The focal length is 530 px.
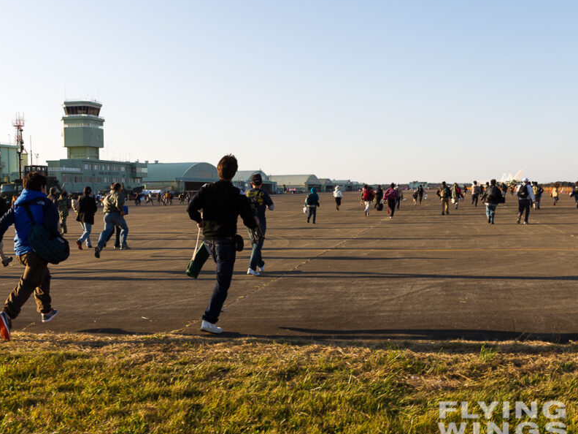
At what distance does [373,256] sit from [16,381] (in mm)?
9023

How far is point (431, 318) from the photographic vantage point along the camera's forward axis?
619 centimetres

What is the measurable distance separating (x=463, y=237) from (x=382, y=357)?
1300 centimetres

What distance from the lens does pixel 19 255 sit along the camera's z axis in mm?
5455

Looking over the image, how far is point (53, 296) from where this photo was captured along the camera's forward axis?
24.9 feet

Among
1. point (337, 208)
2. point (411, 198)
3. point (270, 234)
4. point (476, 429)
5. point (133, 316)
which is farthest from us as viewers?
point (411, 198)

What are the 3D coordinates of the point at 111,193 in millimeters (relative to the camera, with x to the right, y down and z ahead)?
(-4510, -600, 13129)

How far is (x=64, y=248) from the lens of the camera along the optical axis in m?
5.43

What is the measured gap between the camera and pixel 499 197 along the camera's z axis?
70.5ft

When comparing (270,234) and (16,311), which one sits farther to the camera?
(270,234)

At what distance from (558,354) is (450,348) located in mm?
880

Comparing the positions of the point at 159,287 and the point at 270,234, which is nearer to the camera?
the point at 159,287

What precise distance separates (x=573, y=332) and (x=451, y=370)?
2048 millimetres

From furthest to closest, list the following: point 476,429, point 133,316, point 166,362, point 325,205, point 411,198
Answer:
point 411,198
point 325,205
point 133,316
point 166,362
point 476,429

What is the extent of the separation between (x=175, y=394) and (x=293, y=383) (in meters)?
0.87

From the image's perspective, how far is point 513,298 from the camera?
23.9ft

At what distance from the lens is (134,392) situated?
3.76 meters

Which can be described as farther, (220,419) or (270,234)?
(270,234)

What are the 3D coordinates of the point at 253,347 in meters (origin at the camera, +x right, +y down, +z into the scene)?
(-0.33, 1.22, 4.91)

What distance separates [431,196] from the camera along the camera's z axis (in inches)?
3148

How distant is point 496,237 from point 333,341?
41.4 feet

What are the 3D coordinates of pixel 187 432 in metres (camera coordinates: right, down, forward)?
(-0.63, 1.33, 3.24)

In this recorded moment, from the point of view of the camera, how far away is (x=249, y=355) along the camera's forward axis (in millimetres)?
4624
